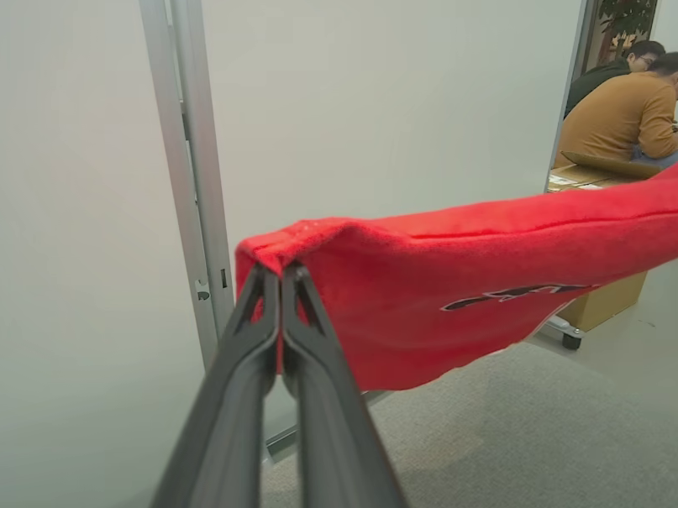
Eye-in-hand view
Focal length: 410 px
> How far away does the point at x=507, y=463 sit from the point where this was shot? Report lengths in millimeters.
526
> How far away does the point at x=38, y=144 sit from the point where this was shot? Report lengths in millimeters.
322
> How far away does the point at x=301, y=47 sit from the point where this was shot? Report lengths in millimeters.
452
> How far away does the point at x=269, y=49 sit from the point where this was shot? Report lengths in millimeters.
430
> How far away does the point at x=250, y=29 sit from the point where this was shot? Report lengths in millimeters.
411
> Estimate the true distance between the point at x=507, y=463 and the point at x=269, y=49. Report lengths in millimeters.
554
